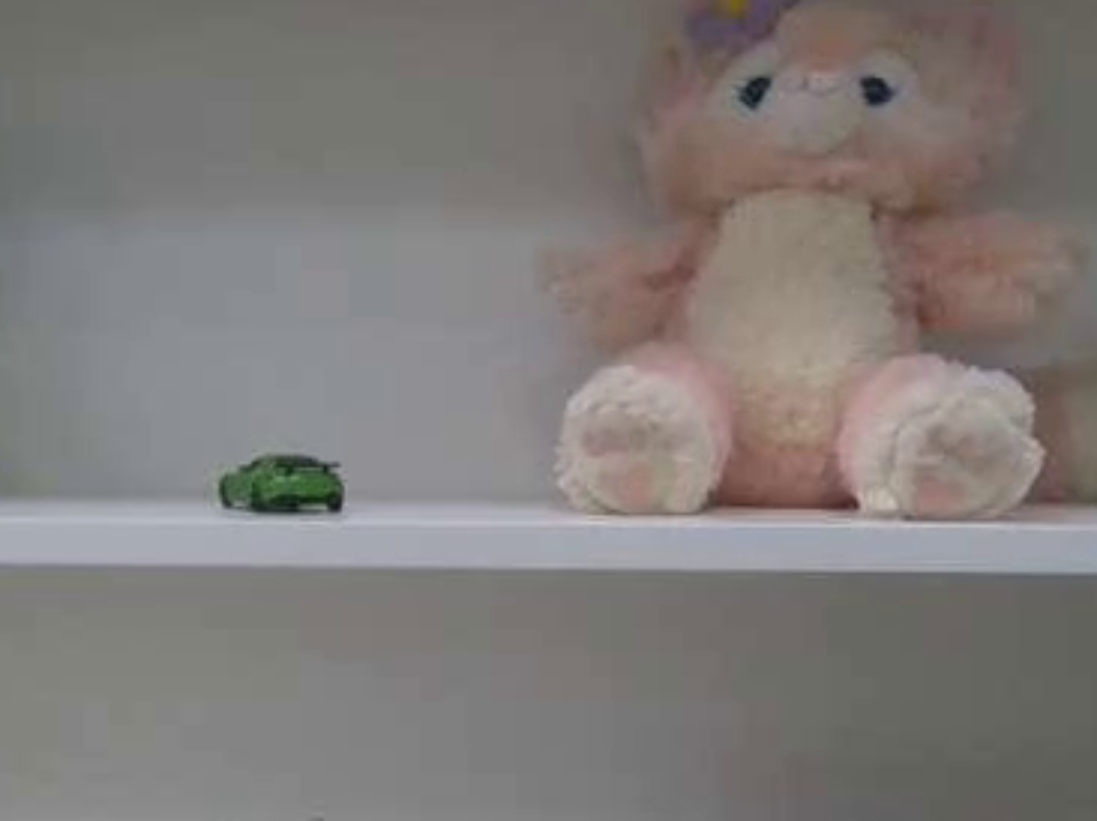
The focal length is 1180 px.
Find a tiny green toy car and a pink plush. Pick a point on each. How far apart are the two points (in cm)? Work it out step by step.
Tiny green toy car: at (283, 480), depth ≈ 49.8 cm
Pink plush: at (816, 136), depth ≈ 54.8 cm
Offset across the image ≈ 28.9 cm
Depth offset = 54.8 - 49.8 = 5.0 cm
Distance = sqrt(offset across the image^2 + depth offset^2) = sqrt(28.9^2 + 5.0^2) = 29.3 cm
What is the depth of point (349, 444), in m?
0.695
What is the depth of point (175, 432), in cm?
70.1
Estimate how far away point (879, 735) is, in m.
0.699
